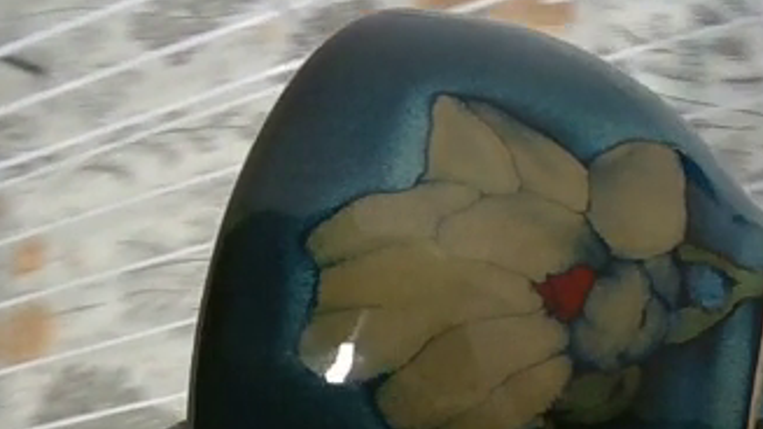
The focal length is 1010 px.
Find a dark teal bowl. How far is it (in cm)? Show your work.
Location: (495, 297)
Opposite edges: (198, 325), (754, 423)
Apparent size = sqrt((754 - 198)^2 + (423 - 325)^2) = 565 px
Actual size ≈ 7.4 cm
Distance = focal length * actual size / apparent size = 1010 * 7.4 / 565 = 13.2 cm
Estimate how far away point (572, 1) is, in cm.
40.9
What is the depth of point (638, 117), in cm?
13.9
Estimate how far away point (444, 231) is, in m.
0.126
